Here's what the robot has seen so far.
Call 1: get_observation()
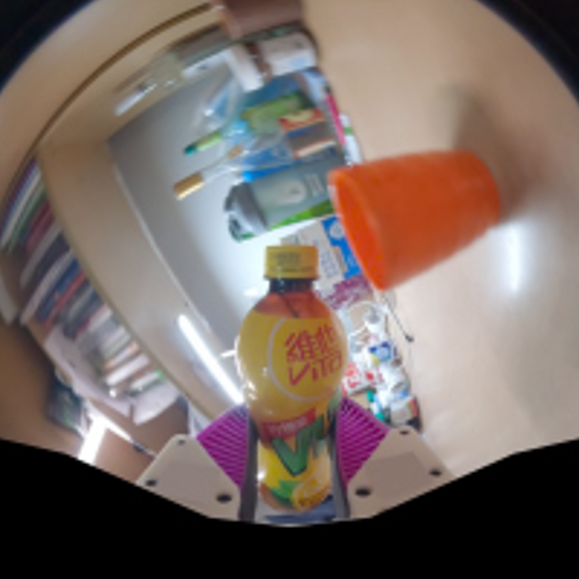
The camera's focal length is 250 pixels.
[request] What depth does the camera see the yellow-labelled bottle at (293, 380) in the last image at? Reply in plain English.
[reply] About 10 cm.
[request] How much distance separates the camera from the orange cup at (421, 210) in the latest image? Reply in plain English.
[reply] The camera is 10 cm from the orange cup at (421, 210) in the latest image.
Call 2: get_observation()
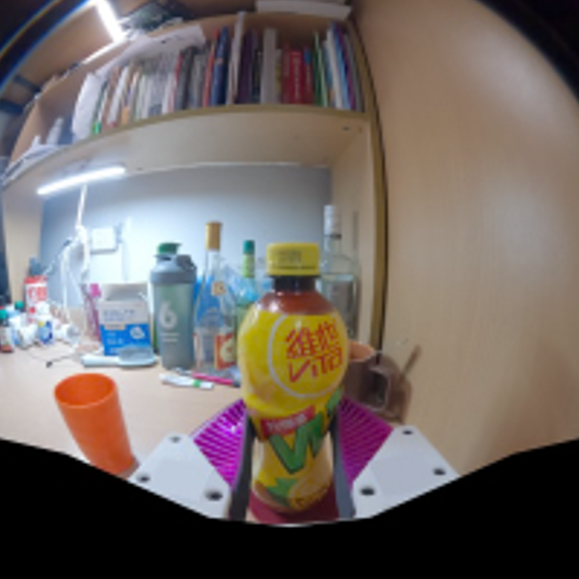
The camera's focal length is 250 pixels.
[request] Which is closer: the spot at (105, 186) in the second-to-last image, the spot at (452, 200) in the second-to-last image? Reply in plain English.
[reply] The spot at (452, 200) in the second-to-last image is nearer.
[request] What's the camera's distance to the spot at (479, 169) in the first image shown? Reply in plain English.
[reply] It's roughly 10 cm from the lens.
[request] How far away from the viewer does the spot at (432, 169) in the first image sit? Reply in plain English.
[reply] That's 10 cm.
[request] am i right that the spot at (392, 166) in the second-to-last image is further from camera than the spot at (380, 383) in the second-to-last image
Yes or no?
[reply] No
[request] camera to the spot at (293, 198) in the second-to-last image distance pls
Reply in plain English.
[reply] 38 cm or so.
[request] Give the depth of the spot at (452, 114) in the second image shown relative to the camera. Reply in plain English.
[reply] Estimated at 17 cm.
